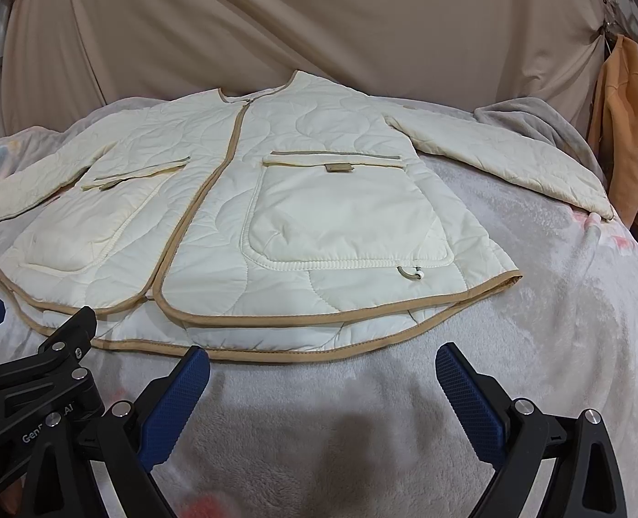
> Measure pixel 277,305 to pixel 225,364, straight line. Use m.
~0.04 meters
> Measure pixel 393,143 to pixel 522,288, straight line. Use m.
~0.25 meters
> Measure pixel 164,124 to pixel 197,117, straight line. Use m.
~0.07 meters
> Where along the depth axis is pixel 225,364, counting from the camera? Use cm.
~14 centimeters
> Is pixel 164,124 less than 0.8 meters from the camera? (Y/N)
Y
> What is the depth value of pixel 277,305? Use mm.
~155 millimeters
